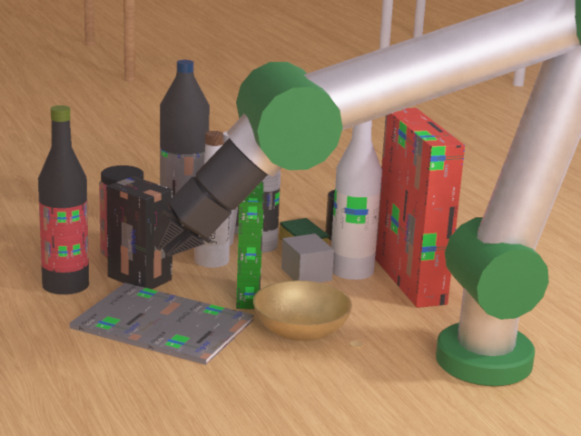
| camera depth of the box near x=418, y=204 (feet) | 6 |
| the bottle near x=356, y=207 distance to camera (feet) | 6 |
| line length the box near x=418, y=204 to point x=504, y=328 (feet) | 1 |
